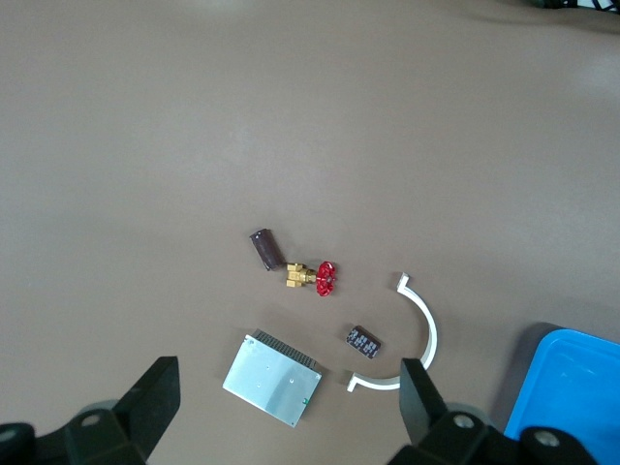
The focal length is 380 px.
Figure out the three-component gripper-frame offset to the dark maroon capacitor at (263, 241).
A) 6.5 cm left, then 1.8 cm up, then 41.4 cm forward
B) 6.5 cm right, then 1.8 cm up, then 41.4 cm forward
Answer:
A
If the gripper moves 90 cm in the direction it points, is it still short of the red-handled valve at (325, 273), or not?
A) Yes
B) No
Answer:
B
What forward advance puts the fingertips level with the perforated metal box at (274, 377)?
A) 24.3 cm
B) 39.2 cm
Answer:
B
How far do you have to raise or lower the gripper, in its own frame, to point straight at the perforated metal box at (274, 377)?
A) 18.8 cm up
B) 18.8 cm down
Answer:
B
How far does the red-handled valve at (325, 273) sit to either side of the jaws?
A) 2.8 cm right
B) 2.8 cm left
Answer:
A
